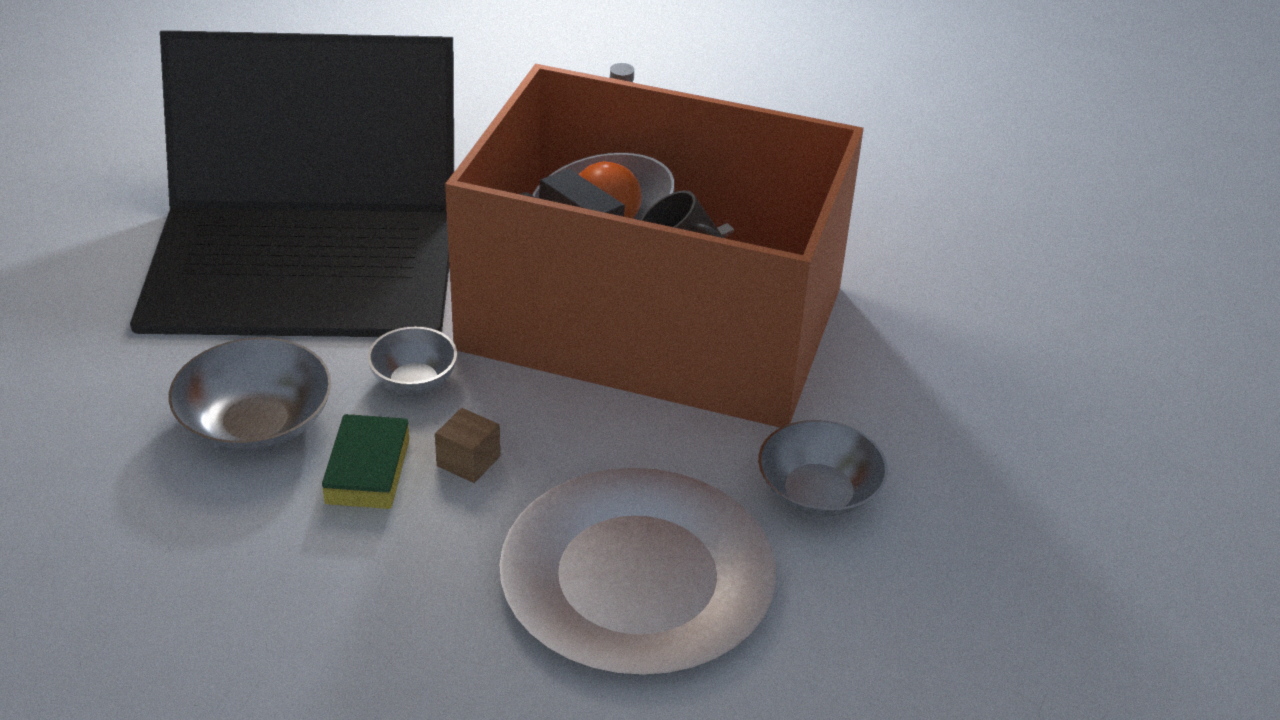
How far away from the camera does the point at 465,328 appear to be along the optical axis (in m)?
1.75

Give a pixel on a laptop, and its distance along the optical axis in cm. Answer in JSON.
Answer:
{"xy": [302, 185], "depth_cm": 193.3}

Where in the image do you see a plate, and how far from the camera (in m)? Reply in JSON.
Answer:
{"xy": [638, 571], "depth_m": 1.525}

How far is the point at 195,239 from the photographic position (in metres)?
1.89

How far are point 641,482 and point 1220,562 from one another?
572 millimetres

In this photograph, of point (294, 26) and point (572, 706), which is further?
point (294, 26)

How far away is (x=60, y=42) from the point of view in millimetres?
2249

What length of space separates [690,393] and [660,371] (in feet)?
0.13

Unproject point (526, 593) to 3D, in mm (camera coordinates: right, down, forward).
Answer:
(-105, 217, 1488)

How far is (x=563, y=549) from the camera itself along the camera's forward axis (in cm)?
154.3

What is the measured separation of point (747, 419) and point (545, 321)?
23.8 centimetres

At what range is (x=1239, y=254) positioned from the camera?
1.96 m

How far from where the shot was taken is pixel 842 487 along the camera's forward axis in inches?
63.86

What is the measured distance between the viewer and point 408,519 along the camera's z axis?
157.2 centimetres

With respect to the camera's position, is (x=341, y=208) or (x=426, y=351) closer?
(x=426, y=351)

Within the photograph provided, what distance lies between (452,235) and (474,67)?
63.6 centimetres

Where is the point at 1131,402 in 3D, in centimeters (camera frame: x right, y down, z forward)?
(53.5, 4.6, 174.5)

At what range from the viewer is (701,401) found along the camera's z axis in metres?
1.70

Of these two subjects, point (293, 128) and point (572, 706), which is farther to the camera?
point (293, 128)
